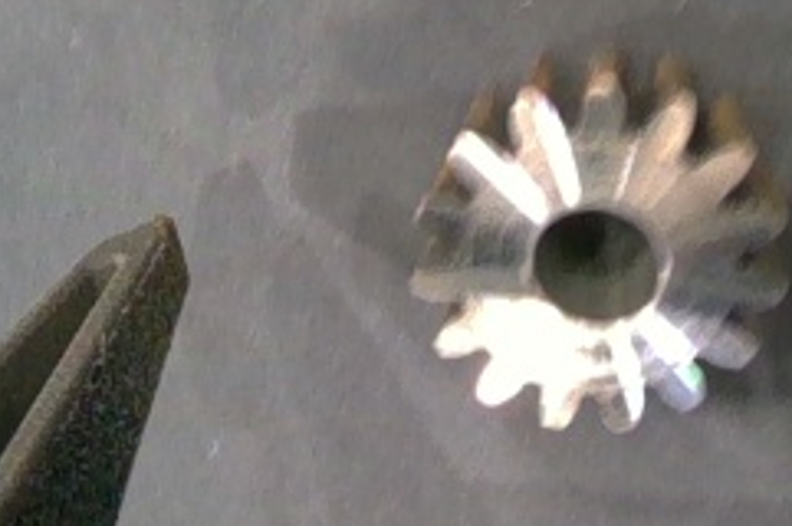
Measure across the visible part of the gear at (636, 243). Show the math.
Actual span ≈ 3.8 cm
Opposite edges: (428, 243), (770, 243)
Apparent span = 770 - 428 = 342 px
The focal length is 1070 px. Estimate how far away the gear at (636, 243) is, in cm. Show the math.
Distance from the camera = focal length * actual span / apparent span = 1070 * 3.8 / 342 = 11.9 cm
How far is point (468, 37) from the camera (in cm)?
13.6
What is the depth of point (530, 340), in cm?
12.5
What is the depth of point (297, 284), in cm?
15.1
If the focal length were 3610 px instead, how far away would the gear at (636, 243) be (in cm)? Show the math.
Distance from the camera = focal length * actual span / apparent span = 3610 * 3.8 / 342 = 40.1 cm
